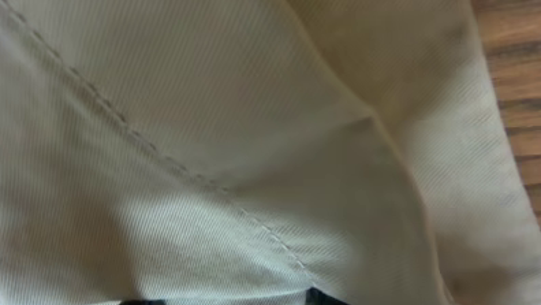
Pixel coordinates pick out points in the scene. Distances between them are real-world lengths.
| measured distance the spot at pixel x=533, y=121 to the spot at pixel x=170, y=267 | 6.5 centimetres |
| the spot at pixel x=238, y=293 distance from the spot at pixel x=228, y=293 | 0.2 centimetres |
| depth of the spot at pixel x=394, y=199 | 7.4 centimetres |
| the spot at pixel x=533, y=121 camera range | 7.3 centimetres |
